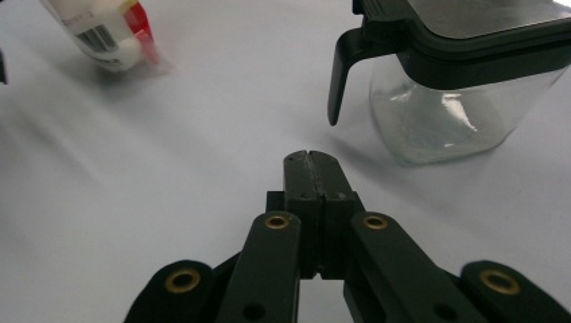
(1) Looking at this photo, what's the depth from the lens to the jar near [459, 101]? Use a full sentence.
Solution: The jar near [459, 101] lies at roughly 20.0 centimetres from the camera.
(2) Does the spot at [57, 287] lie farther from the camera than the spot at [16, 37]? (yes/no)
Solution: No
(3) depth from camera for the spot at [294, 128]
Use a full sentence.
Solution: Seen from the camera, the spot at [294, 128] lies at a depth of 21.2 centimetres.
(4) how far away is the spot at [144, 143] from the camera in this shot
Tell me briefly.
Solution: The depth of the spot at [144, 143] is 22.9 centimetres.
